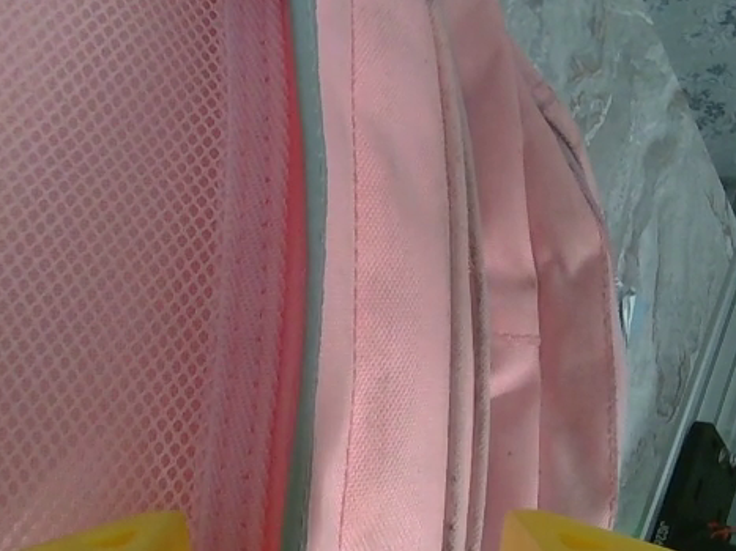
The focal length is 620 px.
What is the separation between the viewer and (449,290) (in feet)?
0.437

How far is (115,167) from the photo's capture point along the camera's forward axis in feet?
0.325

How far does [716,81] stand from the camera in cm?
46.7

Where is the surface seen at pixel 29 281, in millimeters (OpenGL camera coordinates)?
(-51, -1, -89)

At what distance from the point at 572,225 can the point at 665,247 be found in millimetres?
246

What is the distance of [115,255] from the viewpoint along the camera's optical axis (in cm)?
9.7

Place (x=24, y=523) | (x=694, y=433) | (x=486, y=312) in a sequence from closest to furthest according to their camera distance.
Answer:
(x=24, y=523)
(x=486, y=312)
(x=694, y=433)

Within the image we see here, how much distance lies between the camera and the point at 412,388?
120 millimetres

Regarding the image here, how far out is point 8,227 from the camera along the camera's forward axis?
3.49 inches

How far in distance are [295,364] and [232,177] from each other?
0.034 metres

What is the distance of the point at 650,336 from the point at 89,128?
0.354 m

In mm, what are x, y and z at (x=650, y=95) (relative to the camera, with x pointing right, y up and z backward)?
(167, 106, -380)

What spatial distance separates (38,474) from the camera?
0.284 ft

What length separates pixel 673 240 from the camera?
1.305ft

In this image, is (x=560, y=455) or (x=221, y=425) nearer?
(x=221, y=425)

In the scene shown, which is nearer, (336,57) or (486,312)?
(336,57)

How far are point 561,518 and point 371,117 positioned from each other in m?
0.077

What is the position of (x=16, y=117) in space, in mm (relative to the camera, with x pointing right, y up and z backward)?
(-53, 24, -92)

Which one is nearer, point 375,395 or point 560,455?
point 375,395

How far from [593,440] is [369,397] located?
0.094 m

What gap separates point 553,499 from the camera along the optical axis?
169 mm

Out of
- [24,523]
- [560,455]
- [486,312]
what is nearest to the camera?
[24,523]

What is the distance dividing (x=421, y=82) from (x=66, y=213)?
7.6 cm
